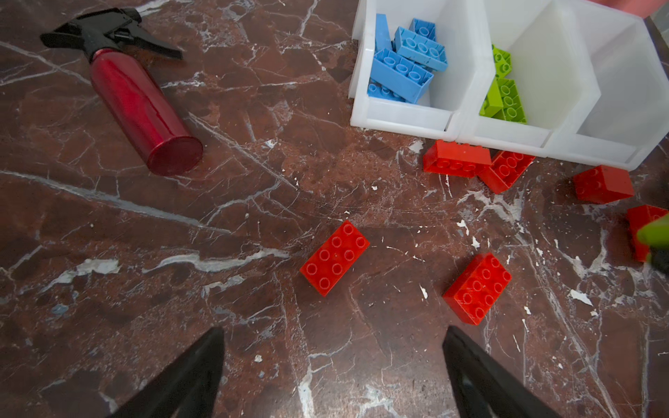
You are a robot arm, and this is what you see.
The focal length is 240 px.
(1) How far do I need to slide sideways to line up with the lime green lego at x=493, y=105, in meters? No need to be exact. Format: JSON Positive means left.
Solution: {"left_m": -0.19}
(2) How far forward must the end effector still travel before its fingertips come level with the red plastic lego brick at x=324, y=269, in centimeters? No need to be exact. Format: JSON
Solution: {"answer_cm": 10}
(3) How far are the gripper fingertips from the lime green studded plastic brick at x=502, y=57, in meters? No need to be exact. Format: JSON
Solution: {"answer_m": 0.43}
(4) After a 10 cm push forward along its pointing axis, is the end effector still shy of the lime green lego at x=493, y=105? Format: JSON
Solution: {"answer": true}
